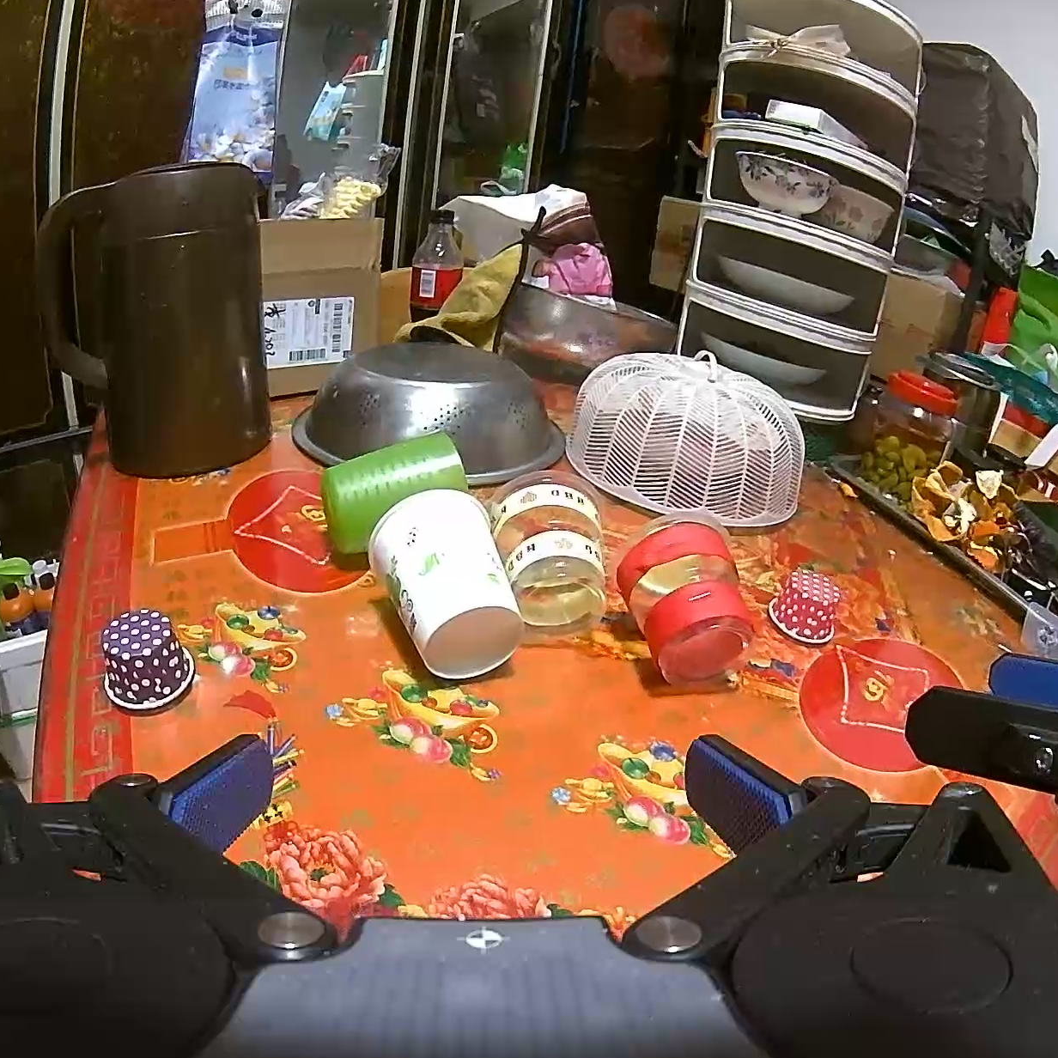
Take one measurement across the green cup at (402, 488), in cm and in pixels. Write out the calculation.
Physical size ≈ 8.9 cm
Endpoints: (326, 516), (463, 467)
Apparent size = √((463 - 326)² + (516 - 467)²) = 145 px
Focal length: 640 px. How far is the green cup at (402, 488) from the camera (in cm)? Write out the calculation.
Depth = focal length × physical size / apparent size = 640 × 8.9 / 145 = 39.3 cm
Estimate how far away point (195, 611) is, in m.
0.356
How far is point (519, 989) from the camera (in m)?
0.051
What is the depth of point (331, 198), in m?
0.605
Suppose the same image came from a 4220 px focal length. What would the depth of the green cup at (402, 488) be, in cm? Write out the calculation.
Depth = focal length × physical size / apparent size = 4220 × 8.9 / 145 = 259.0 cm
